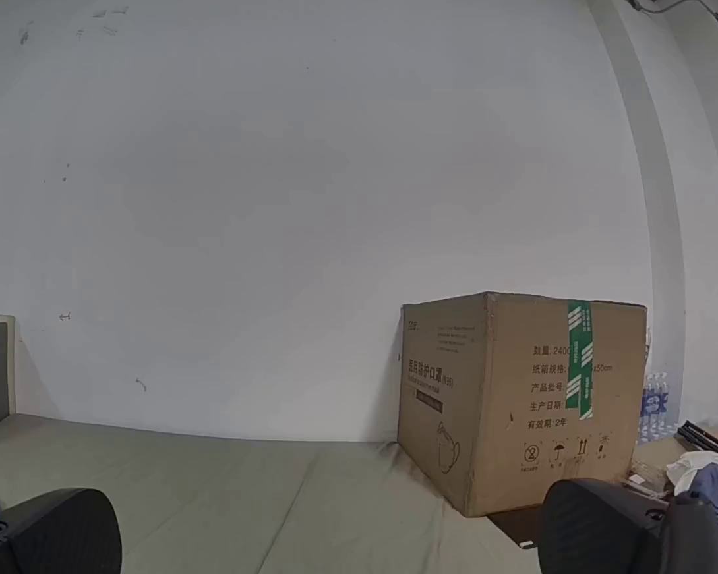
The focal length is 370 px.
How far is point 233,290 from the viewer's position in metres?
1.250

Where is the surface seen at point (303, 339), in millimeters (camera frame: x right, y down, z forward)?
(-191, 180, 1282)

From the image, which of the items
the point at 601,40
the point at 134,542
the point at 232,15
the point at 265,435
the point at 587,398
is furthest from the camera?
the point at 601,40

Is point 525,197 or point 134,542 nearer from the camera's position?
point 134,542

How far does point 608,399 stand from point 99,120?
1.983 metres

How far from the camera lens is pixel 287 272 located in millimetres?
1296

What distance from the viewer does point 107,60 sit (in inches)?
48.12

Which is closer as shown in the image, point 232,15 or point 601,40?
point 232,15

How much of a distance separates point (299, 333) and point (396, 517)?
731mm

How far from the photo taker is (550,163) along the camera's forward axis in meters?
1.595

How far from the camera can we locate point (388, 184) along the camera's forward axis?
4.611 feet

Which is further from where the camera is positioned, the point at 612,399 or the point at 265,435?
the point at 265,435

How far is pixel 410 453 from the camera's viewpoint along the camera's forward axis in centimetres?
112.6

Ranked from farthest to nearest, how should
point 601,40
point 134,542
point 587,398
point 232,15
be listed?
point 601,40 > point 232,15 > point 587,398 > point 134,542

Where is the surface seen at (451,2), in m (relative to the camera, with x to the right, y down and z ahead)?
(0.532, -1.534, 1.625)

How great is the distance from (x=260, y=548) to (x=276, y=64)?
163.8 centimetres

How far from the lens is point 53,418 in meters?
1.040

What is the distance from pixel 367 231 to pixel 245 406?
0.765m

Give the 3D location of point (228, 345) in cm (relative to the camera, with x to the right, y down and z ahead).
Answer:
(-44.8, 20.0, 122.6)

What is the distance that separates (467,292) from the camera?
142.6 cm

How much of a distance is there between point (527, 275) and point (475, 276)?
0.848ft

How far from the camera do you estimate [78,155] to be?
3.827ft

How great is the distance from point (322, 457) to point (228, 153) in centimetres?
111.6
